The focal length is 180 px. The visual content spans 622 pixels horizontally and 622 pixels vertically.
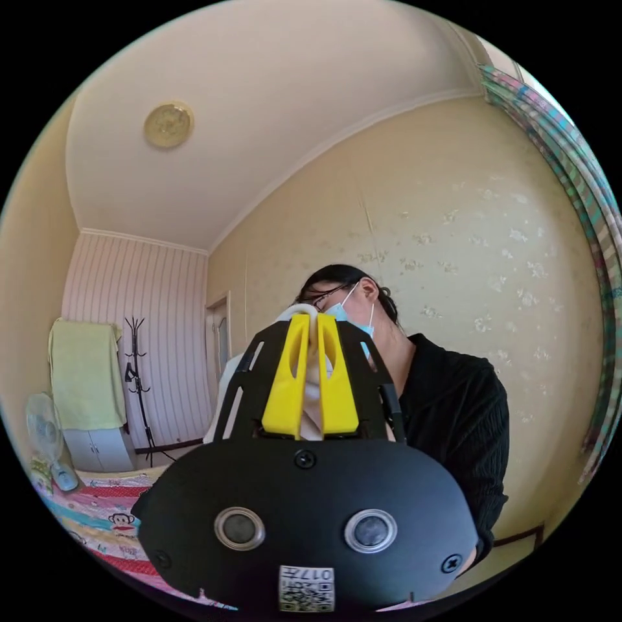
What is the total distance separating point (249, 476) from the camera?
0.04 meters

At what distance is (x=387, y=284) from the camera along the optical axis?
2.616ft

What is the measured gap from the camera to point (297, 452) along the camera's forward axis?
48mm

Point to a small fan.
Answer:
(45, 440)

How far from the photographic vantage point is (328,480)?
4.1cm

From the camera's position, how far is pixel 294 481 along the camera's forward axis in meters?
0.04

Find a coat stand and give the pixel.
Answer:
(136, 382)

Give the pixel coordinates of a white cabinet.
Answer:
(97, 447)

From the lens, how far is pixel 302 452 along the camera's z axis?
49 mm

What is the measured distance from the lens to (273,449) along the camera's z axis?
48 mm

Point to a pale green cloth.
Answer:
(84,376)
